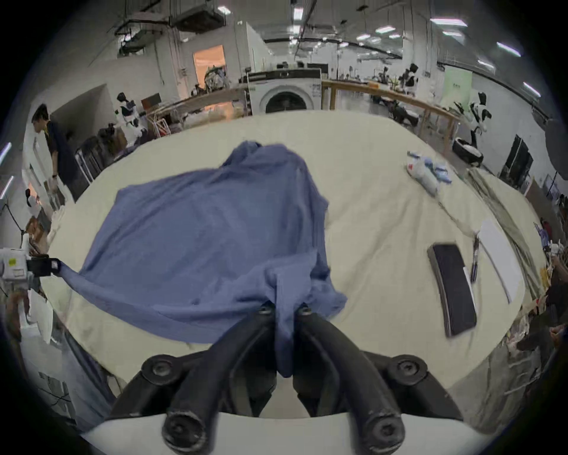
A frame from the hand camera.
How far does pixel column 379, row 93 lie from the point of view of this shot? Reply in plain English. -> The distance from the camera to pixel column 379, row 93 is 97.8 cm.
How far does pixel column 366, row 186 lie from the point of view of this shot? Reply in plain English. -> The distance from the camera to pixel column 366, row 186 is 34.1 cm.
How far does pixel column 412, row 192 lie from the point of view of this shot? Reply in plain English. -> The distance from the camera to pixel column 412, row 192 is 32.3 cm.
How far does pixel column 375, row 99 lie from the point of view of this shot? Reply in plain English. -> The distance from the camera to pixel column 375, row 99 is 421.5 cm.
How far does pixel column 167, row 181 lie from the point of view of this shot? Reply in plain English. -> The distance from the camera to pixel column 167, row 181 is 41.4 cm.
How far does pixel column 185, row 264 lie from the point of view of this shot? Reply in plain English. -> The distance from the camera to pixel column 185, row 264 is 23.7 cm.
